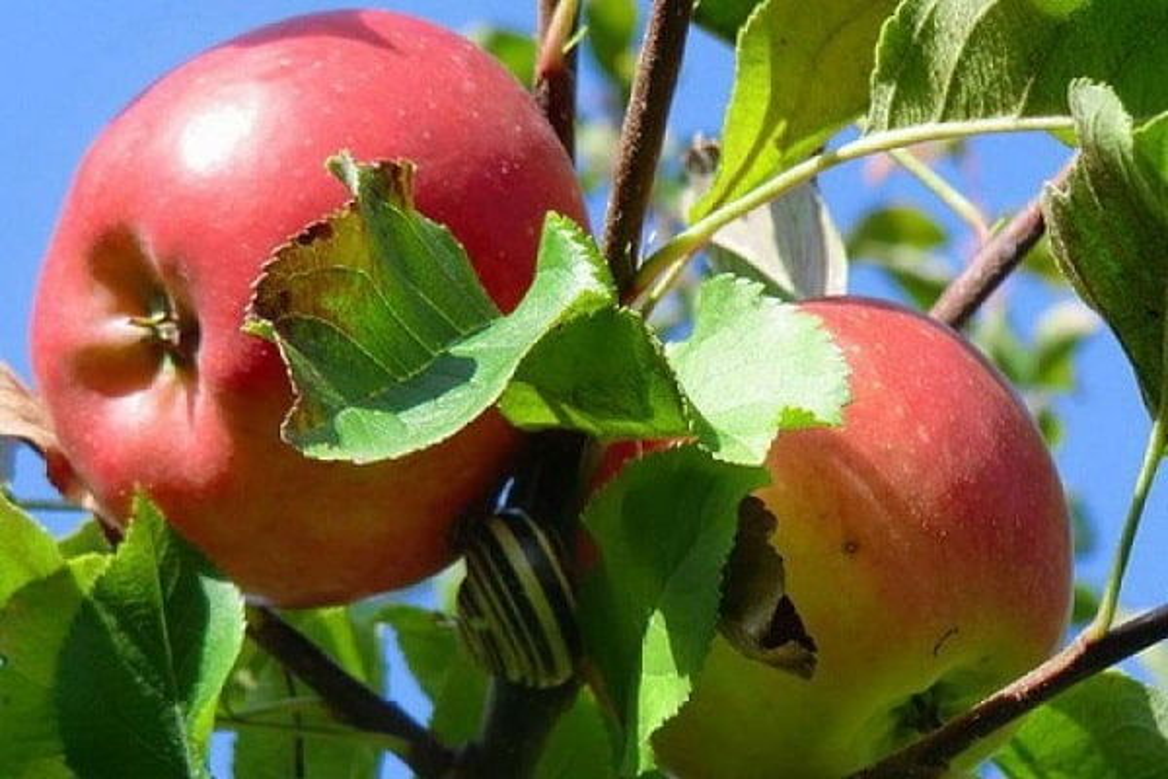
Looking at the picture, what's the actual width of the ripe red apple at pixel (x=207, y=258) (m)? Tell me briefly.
I'd say 0.074 meters.

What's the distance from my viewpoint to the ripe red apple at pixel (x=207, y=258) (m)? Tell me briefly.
It's 0.452 meters away.

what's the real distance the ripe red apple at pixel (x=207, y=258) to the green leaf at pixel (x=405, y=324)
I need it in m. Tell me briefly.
Just about 0.041 meters.

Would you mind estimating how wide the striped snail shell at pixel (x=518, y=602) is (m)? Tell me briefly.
0.015 meters or so.

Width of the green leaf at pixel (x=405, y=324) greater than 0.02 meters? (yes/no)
yes

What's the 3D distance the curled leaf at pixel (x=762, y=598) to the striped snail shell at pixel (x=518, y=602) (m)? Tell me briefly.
Roughly 0.036 meters.

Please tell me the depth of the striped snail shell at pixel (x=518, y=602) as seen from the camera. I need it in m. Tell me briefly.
0.458 meters or so.

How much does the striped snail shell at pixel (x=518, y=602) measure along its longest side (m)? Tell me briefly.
Somewhere around 0.023 meters.

